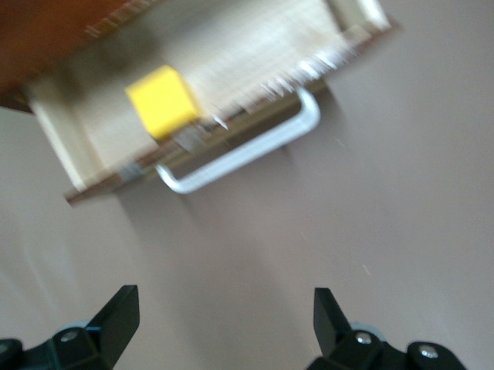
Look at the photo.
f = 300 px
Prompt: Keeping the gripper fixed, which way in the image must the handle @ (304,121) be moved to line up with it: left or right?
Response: left

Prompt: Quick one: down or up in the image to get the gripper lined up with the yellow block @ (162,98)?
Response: up

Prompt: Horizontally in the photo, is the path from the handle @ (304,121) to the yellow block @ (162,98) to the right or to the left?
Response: left

